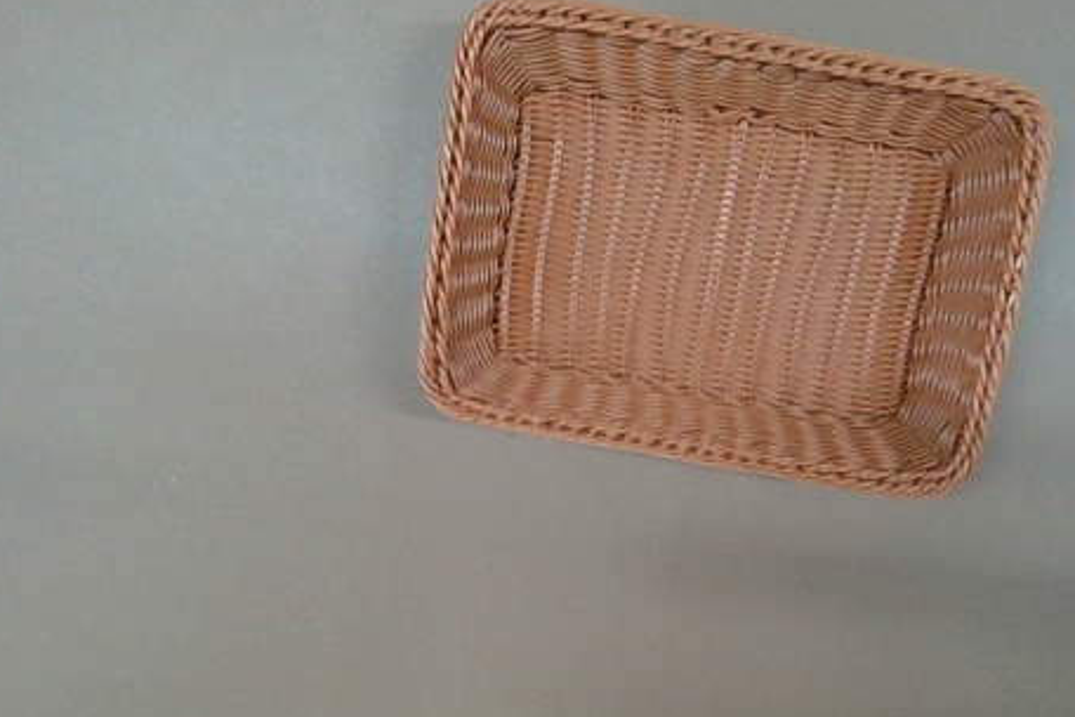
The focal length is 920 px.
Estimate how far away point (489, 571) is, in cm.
63.5
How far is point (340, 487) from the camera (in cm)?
62.6
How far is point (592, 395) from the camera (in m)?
0.590
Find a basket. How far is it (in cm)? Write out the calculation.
Pixel: (724, 248)
Opposite edges: (439, 196), (1019, 299)
Size in the image = √((1019 - 439)² + (299 - 196)²) = 589 px
Actual size ≈ 34.3 cm
Depth = focal length · actual size / size in the image = 920 · 34.3 / 589 = 53.6 cm
